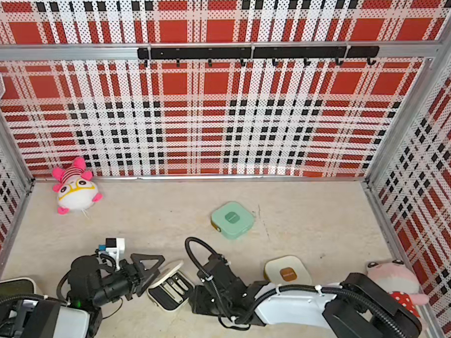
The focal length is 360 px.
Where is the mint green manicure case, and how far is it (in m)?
(232, 220), 1.091 m
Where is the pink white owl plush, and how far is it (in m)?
(76, 190), 1.102 m
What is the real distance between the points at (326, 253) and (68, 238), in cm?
76.3
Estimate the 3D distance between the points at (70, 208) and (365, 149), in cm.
96.2
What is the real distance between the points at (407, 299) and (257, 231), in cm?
41.8
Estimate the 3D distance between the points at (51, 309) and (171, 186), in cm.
76.9
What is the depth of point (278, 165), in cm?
126.8
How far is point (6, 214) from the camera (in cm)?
115.5
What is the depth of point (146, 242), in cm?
108.1
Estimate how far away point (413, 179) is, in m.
1.060
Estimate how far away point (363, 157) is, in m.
1.211
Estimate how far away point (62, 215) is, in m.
1.109
